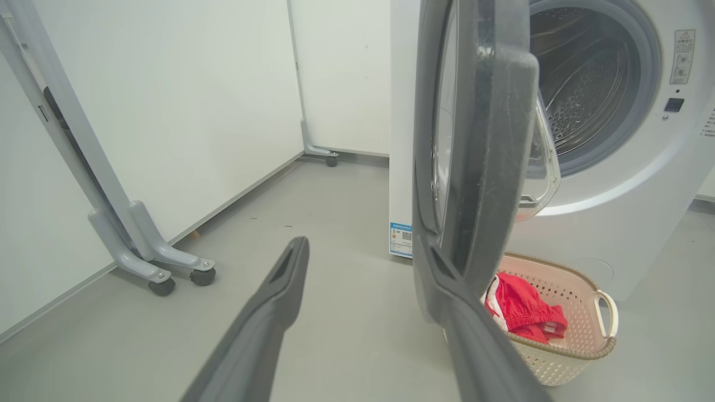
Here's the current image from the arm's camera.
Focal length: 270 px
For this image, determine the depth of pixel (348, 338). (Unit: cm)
roughly 56 centimeters
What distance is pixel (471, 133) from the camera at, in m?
roughly 0.13 meters
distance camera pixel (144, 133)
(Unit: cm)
roughly 70 centimeters
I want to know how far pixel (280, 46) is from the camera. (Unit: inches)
roughly 42 inches
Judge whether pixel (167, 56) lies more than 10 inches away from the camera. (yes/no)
yes
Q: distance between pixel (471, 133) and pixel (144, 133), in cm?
roughly 85 centimeters
